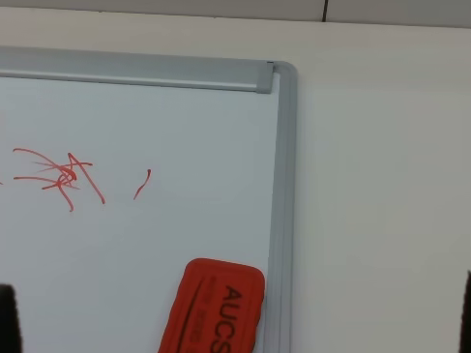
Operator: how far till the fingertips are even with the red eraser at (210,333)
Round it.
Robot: 21 centimetres
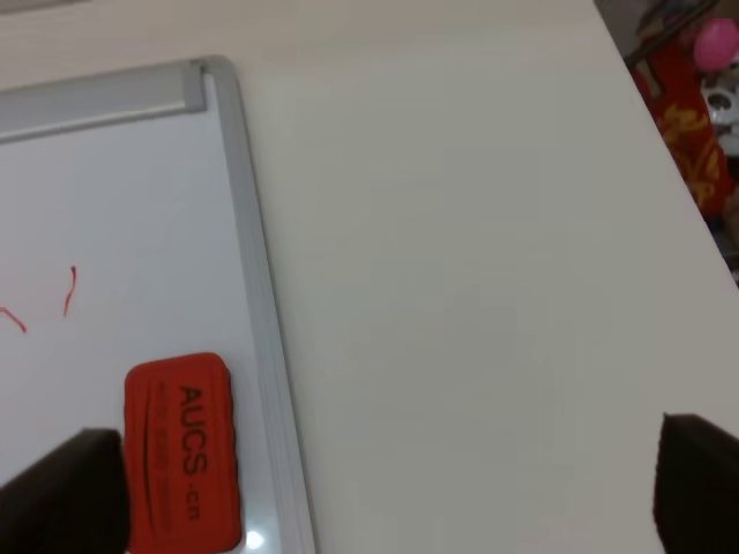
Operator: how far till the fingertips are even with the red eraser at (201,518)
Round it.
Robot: 20 centimetres
